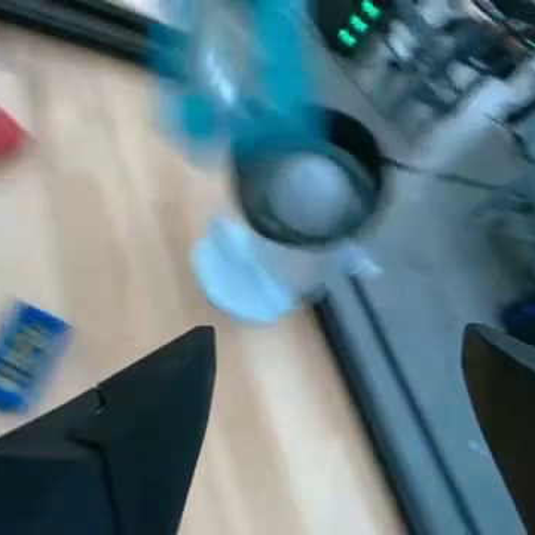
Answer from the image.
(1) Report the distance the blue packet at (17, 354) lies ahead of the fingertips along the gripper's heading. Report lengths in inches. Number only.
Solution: 6.2
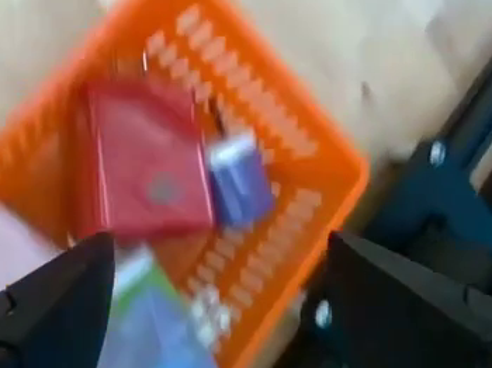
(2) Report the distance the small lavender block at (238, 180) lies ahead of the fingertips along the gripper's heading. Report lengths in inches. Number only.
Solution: 2.8
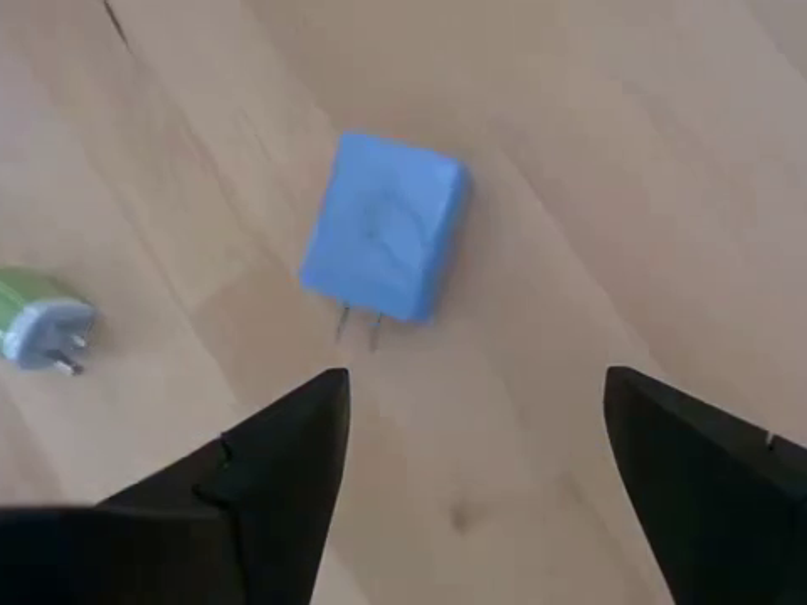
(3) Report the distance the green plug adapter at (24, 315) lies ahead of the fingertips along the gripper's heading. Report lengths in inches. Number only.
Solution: 3.6
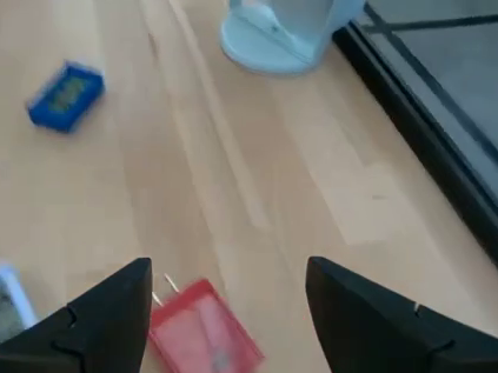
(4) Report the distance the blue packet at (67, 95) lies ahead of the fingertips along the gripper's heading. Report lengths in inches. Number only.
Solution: 8.7
